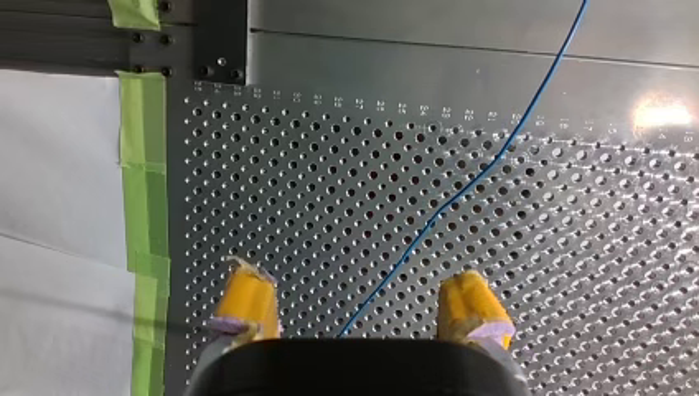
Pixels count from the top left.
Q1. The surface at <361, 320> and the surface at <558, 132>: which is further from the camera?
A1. The surface at <361, 320>.

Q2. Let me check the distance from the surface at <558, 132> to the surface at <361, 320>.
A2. 26 cm.

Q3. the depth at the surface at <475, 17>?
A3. 42 cm.

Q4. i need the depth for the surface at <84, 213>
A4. 55 cm.

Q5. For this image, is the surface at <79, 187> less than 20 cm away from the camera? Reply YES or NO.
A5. NO.

